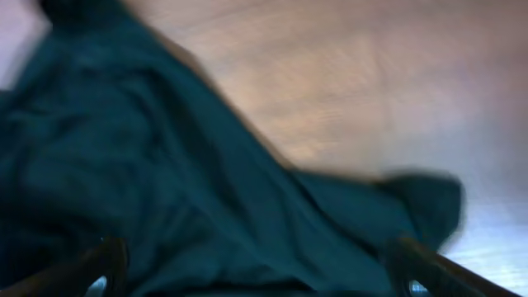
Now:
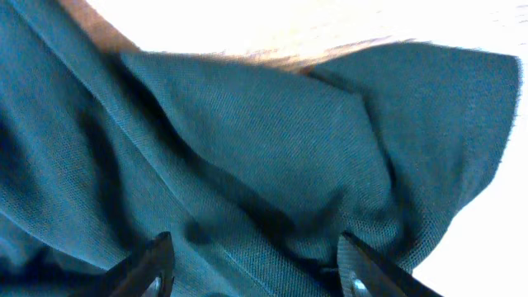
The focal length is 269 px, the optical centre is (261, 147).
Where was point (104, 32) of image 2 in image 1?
[284, 162]
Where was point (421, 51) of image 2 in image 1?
[426, 181]
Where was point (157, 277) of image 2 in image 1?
on the gripper
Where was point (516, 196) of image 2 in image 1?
[478, 243]
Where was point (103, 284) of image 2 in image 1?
on the gripper
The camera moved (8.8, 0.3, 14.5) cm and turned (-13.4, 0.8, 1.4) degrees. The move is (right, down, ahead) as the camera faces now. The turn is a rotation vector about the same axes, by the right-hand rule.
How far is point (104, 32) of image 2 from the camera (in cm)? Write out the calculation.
Same point in image 1: (284, 162)
Lens distortion: small
Without the rotation = (284, 162) rotated by (13.4, -0.8, -1.4) degrees = (280, 98)
Disparity in x = 280 - 104 = 176 px
Pixels from centre = 280 - 261 = 19 px
Depth = (focal length * move right - pixels from centre * move ahead) / disparity = (269 * 8.8 - 19 * 14.5) / 176 = (2367.2 - 275.5) / 176 = 2091.7 / 176 = 11.9 cm
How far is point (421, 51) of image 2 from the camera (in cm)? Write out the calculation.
Same point in image 1: (426, 181)
Lens distortion: small
Without the rotation = (426, 181) rotated by (13.4, -0.8, -1.4) degrees = (421, 114)
Disparity in y = 114 - 51 = 63 px
Pixels from centre = 114 - 147 = -33 px
Depth = (focal length * move down - pixels from centre * move ahead) / disparity = (269 * 0.3 - (-33) * 14.5) / 63 = (80.7 - (-478.5)) / 63 = 559.2 / 63 = 8.9 cm
